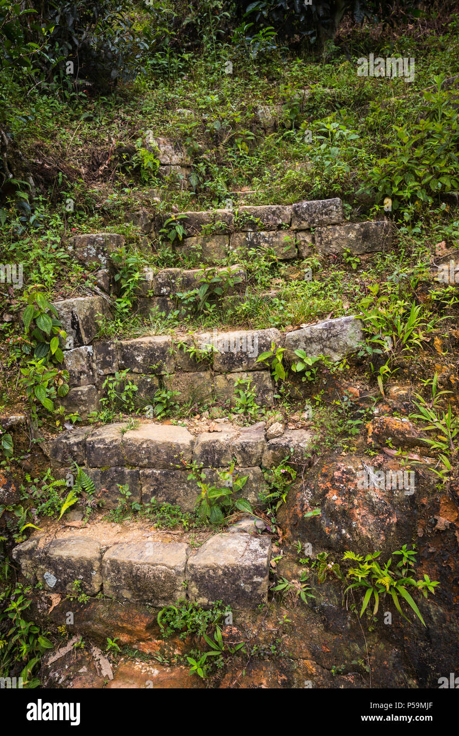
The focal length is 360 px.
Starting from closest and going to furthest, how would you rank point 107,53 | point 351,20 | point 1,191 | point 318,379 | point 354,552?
point 354,552 < point 318,379 < point 1,191 < point 107,53 < point 351,20

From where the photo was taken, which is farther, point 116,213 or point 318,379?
point 116,213

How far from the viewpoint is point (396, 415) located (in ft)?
9.84

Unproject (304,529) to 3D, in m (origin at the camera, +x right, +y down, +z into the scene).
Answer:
(0.61, 1.32, 2.93)

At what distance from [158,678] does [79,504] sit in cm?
155

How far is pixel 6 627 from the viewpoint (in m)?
3.06

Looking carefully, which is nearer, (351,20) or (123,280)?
(123,280)

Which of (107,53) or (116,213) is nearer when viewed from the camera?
(116,213)

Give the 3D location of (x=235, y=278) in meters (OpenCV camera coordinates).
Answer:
(0.06, -1.02, 4.09)

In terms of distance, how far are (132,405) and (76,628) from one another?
6.54 ft

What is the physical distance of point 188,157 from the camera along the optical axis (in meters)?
5.34

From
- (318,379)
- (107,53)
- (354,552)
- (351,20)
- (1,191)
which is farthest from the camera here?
(351,20)

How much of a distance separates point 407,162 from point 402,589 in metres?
4.15

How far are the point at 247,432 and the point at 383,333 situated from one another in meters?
1.56

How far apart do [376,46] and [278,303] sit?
6.71 meters

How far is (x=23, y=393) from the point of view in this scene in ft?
11.5

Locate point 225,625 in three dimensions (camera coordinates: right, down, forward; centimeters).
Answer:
(-3, 197, 276)

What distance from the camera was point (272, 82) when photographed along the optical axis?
6414 millimetres

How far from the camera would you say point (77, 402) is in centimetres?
371

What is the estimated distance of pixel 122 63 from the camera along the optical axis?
6172 mm

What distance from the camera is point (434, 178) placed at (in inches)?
155

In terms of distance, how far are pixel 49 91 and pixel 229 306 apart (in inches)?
190

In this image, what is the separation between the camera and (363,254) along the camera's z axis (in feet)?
13.8
